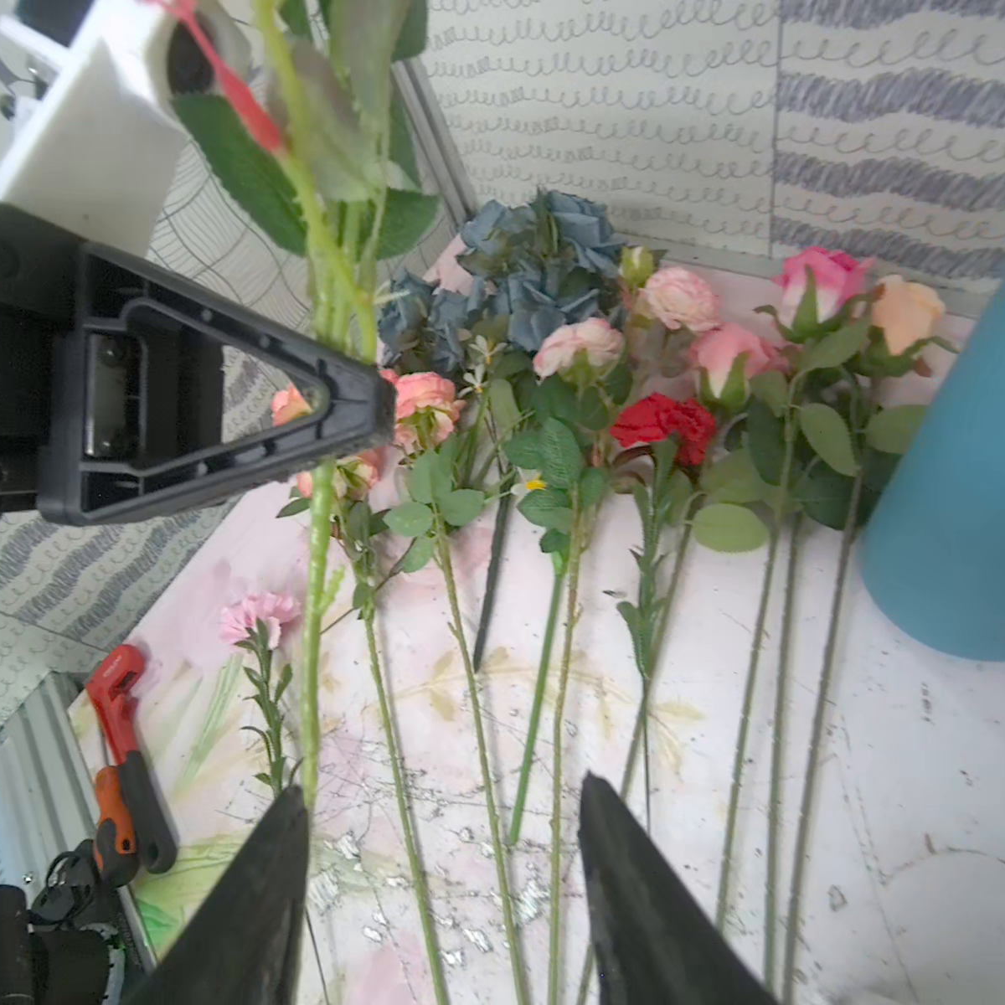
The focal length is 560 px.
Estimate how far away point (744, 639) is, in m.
0.36
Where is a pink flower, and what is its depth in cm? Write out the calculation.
Position in the image: (591, 337)
Edges: (537, 352), (622, 340)
Size in the image = sqrt((622 - 537)^2 + (352 - 340)^2) = 86 px
Actual size: about 6.5 cm
Depth = focal length * actual size / size in the image = 560 * 6.5 / 86 = 42.3 cm
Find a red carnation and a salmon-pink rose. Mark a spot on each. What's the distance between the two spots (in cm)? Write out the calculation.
Red carnation: at (658, 416), depth: about 39.1 cm
Salmon-pink rose: at (909, 308), depth: about 36.3 cm
Difference across the image: about 16.4 cm
Depth difference = 39.1 - 36.3 = 2.8 cm
Distance = sqrt(difference across the image^2 + depth difference^2) = sqrt(16.4^2 + 2.8^2) = 16.6 cm
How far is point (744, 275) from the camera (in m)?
0.50
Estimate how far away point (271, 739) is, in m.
0.44
